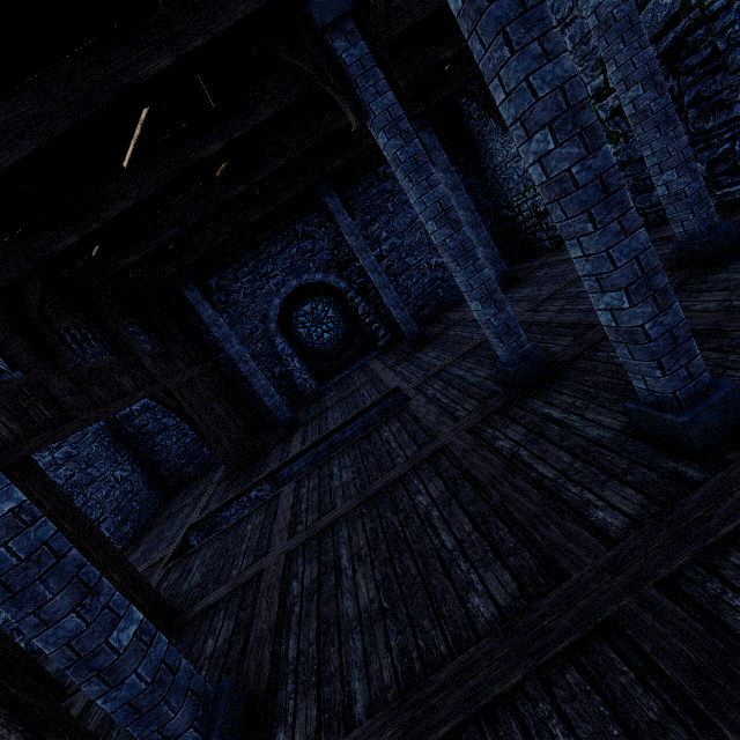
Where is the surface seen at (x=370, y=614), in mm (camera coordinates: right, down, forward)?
(5, 2224, 3365)

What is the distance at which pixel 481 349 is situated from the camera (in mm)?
7793

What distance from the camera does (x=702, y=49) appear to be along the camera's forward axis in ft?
19.9

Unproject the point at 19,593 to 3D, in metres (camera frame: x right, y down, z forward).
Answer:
(-2.25, 1.43, 2.37)

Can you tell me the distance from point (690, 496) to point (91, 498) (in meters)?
13.2

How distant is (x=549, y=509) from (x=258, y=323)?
1183 cm

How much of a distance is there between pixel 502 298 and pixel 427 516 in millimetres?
2999

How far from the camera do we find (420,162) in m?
4.62

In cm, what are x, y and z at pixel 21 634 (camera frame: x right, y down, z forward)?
(-671, 508, 712)

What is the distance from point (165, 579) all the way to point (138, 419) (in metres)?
8.06

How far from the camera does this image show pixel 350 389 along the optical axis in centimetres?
1134

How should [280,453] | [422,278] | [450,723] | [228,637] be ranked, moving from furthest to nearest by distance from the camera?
1. [422,278]
2. [280,453]
3. [228,637]
4. [450,723]

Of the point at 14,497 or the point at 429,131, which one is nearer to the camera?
the point at 14,497

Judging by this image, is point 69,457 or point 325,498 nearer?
point 325,498

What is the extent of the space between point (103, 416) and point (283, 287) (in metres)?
7.89

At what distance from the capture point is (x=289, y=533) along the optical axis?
5.61 metres

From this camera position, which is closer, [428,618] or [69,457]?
[428,618]

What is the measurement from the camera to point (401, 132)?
14.9 ft

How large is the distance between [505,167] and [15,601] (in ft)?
47.2

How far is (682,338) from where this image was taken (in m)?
2.73

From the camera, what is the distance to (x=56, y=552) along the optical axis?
2.55 meters

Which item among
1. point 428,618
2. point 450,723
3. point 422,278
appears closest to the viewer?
point 450,723

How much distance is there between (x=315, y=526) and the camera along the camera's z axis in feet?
17.3
